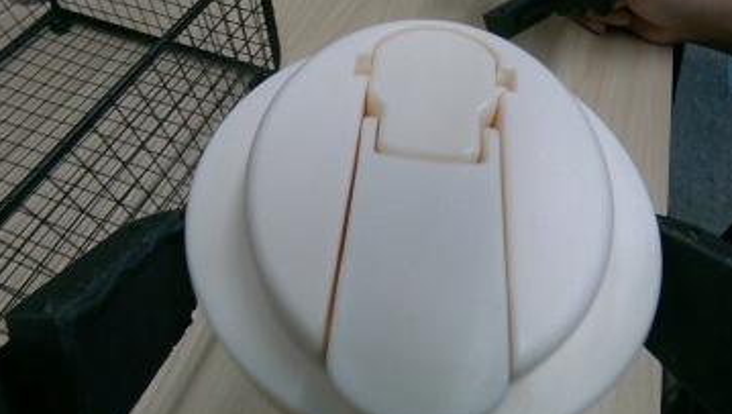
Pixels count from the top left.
- the surface at x=455, y=15 depth: 363 mm
- the surface at x=68, y=296 depth: 58 mm
- the surface at x=488, y=174 depth: 64 mm
- the surface at x=72, y=249 depth: 254 mm
- the surface at x=637, y=329 depth: 62 mm
- the surface at x=710, y=392 depth: 72 mm
- the surface at x=433, y=221 depth: 61 mm
- point-to-point distance the surface at x=68, y=296–the surface at x=72, y=249: 236 mm
